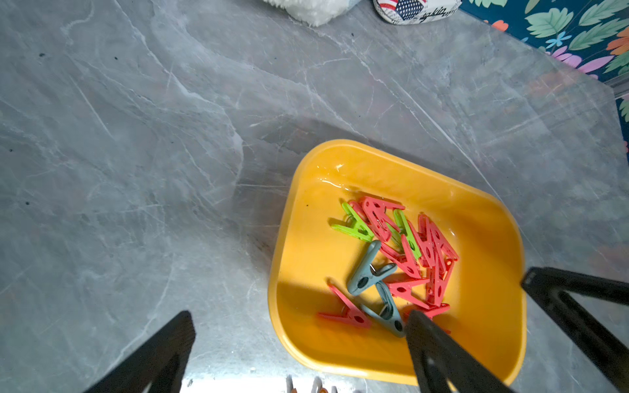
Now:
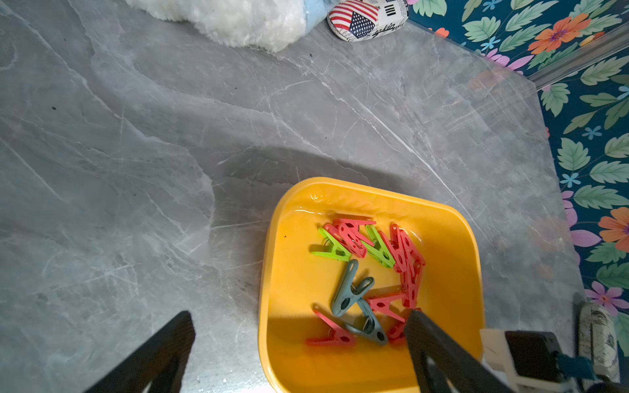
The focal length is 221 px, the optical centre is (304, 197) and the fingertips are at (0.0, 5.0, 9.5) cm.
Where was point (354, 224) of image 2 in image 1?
[380, 205]
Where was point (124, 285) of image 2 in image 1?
[153, 222]
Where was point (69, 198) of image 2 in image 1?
[117, 136]
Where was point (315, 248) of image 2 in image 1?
[336, 222]
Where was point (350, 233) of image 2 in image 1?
[375, 212]
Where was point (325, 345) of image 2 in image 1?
[337, 320]
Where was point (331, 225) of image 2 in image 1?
[356, 202]
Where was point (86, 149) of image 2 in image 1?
[137, 96]
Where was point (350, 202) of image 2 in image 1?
[378, 180]
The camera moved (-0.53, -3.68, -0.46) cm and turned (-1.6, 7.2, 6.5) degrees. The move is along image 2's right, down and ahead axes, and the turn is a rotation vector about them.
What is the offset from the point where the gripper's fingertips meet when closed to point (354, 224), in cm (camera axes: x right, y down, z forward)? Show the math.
Same point in image 1: (380, 205)
Lens distortion: small
Without the rotation = (380, 205) rotated by (1.6, -7.2, -6.5) degrees = (350, 192)
Parallax in y = 192 - 224 = -32 px
Pixels from centre = 192 - 197 = -5 px
Depth = (focal length * move down - pixels from centre * move ahead) / parallax = (221 * (-3.68) - (-5) * (-0.46)) / (-32) = (-813.28 - 2.3) / (-32) = -815.58 / (-32) = 25.5 cm
Right of the camera ≈ 5.7 cm
Down from the camera ≈ 2.9 cm
From the fingertips = (right, down, depth) - fingertips = (5.7, 2.9, 25.5) - (0.0, 5.0, 9.5) = (5.7, -2.1, 16.0) cm
Between the fingers? no
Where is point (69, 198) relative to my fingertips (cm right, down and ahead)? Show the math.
Same point in image 1: (117, 136)
Lens distortion: small, but non-square pixels can throw off triangulation
Depth ≈ 17.9 cm
Right of the camera ≈ -19.2 cm
Down from the camera ≈ 0.1 cm
From the fingertips = (right, down, depth) - fingertips = (-19.2, 0.1, 17.9) - (0.0, 5.0, 9.5) = (-19.2, -4.9, 8.4) cm
Between the fingers? no
